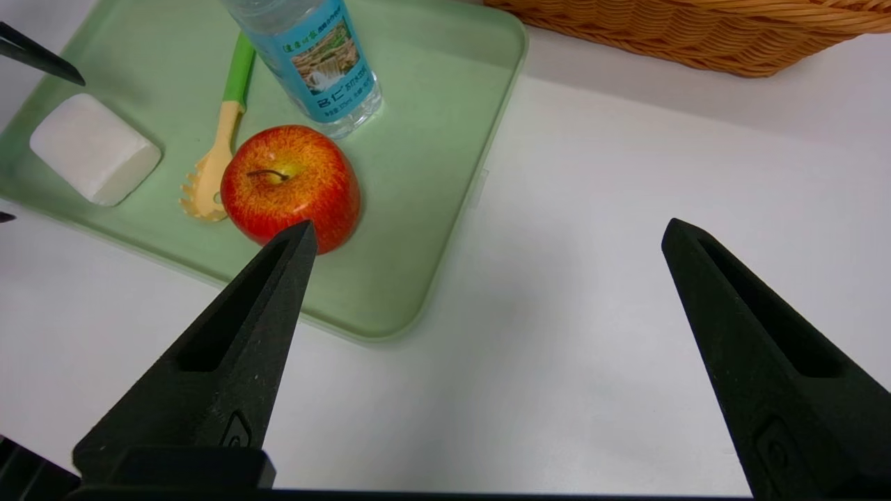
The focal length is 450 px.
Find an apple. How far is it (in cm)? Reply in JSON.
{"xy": [289, 185], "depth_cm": 25.3}
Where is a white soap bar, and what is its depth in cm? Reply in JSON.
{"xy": [88, 145], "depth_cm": 32.8}
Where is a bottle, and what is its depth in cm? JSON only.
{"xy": [298, 30], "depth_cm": 24.3}
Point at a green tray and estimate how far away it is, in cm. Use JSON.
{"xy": [150, 47], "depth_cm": 38.8}
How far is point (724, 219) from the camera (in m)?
0.290
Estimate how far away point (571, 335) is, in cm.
27.8
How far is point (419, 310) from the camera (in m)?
0.291
